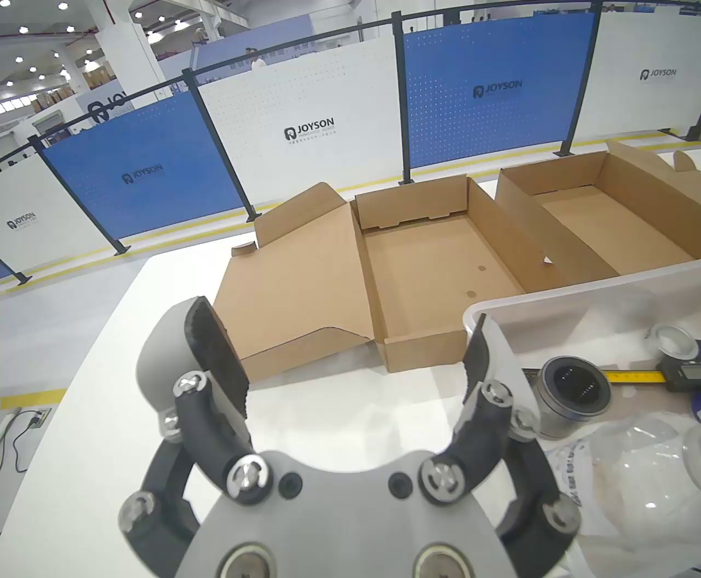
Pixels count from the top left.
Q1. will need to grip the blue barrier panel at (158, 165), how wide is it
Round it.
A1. I'd put it at 0.99m.

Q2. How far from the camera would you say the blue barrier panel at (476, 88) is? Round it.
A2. Its depth is about 1.94m.

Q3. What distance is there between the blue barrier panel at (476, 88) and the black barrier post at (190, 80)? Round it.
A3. 2.16m or so.

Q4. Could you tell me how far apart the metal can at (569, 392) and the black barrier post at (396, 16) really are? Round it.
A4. I get 2.45m.

